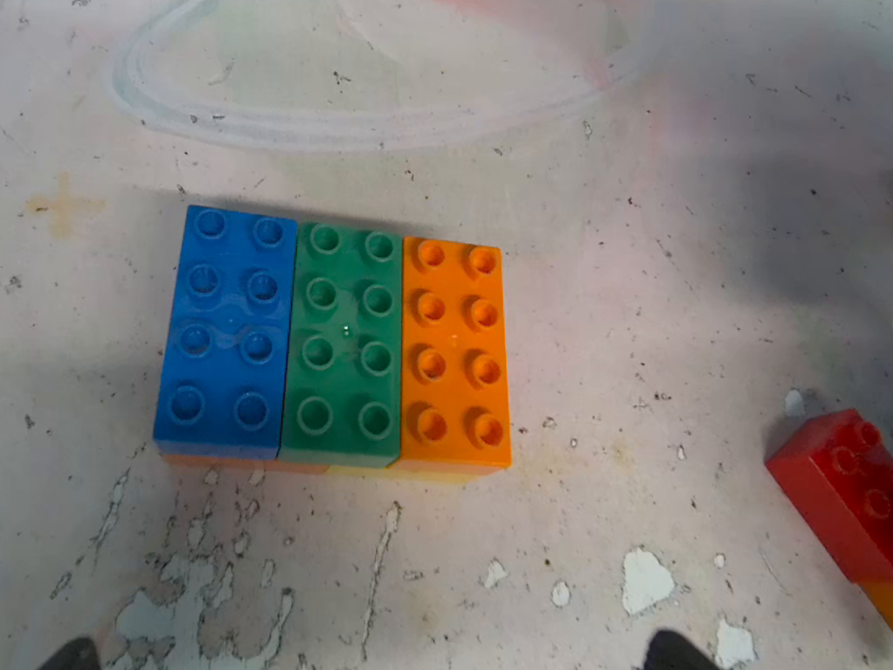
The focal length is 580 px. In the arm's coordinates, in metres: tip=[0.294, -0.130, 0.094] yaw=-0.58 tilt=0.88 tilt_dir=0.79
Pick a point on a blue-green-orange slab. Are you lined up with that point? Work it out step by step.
Blue-green-orange slab: at (333, 340)
Spot straight below the gripper: (304, 607)
Gap right in the picture: about 0.000 m
Gap up in the picture: about 0.066 m
Picture right, in the arm's axes = (cos(yaw), sin(yaw)) = (cos(-0.58), sin(-0.58)) = (0.836, -0.548)
Picture up, in the arm's axes = (-sin(yaw), cos(yaw)) = (0.548, 0.836)
Move = gap right * picture right + gap up * picture up = 0.000 * (0.836, -0.548) + 0.066 * (0.548, 0.836) = (0.036, 0.055) m
Target = tip + move = (0.294, -0.130) + (0.036, 0.055) = (0.330, -0.075) m
Distance to move = sqrt(0.036^2 + 0.055^2) = 0.066 m
Lined up (within 0.02 m)? 0.066 >= 0.02, so no
